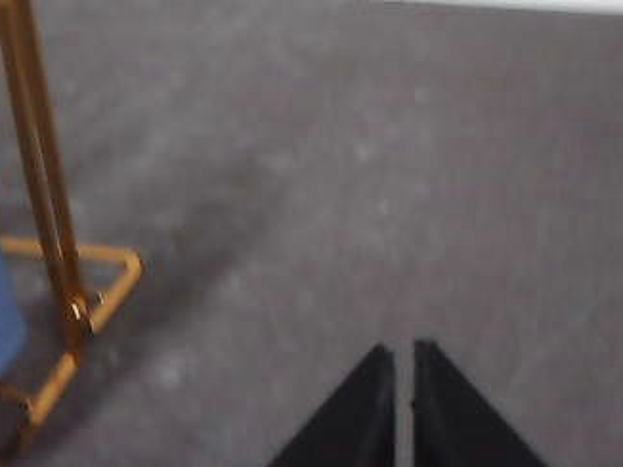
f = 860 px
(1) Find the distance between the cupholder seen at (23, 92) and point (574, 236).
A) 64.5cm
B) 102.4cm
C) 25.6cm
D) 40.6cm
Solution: C)
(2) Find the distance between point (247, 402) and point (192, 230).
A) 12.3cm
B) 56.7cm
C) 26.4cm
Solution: A)
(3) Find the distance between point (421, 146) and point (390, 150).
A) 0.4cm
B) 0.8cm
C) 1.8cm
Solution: C)
